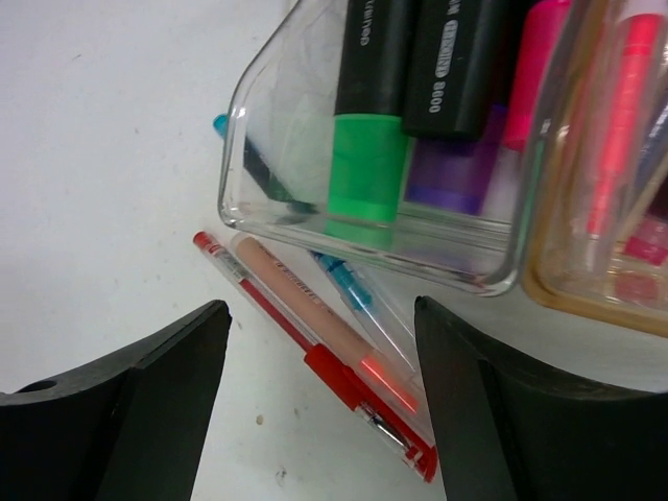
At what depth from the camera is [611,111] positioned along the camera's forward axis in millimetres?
85

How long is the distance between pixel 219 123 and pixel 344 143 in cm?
9.2

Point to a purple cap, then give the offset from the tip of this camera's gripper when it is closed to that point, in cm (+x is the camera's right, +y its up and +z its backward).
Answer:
[454,172], offset (4.0, 4.3, 2.7)

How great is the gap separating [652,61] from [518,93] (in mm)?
27

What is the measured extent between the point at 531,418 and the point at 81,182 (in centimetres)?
29.7

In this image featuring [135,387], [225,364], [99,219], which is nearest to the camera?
[135,387]

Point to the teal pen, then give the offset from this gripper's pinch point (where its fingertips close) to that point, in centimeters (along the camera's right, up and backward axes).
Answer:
(350, 287), offset (1.1, 0.6, -1.6)

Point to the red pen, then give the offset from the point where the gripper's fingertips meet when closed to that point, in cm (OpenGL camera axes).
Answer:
(314, 360), offset (-0.4, -2.5, -2.2)

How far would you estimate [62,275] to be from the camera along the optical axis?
29.3 cm

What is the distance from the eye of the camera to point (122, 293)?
25.4 centimetres

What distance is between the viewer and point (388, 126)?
122 millimetres

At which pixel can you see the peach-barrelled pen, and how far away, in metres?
(297, 297), 0.177 metres

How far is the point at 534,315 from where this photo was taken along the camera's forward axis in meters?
0.132

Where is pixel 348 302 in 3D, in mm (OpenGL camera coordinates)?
(5, -20, -168)

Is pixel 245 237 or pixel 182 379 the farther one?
pixel 245 237

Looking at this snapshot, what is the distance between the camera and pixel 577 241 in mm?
81

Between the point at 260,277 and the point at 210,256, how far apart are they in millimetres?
37

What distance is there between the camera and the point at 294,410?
7.36 inches

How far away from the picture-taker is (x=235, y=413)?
20.7 cm

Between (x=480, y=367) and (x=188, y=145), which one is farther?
(x=188, y=145)

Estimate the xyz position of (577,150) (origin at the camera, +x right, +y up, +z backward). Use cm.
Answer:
(5.2, 2.2, -8.7)
